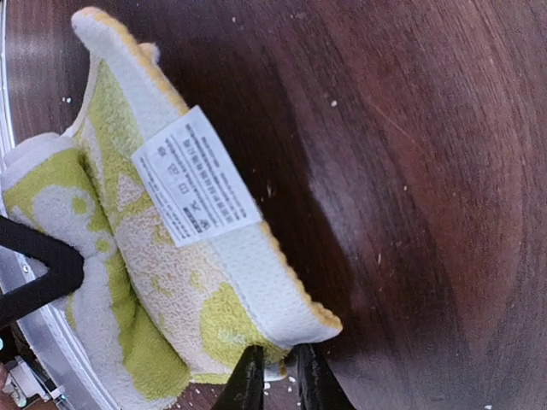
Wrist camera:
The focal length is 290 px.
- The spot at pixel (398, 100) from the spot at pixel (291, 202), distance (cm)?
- Straight line: 3.9 centimetres.
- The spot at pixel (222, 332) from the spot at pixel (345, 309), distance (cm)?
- Straight line: 4.1 centimetres.
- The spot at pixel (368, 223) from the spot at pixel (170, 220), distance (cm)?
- Straight line: 5.6 centimetres.
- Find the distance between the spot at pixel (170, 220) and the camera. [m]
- I'd estimate 0.081 metres.
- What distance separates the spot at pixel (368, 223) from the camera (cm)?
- It's 7.3 centimetres away.
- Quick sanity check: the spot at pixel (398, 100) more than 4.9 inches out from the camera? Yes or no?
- No.
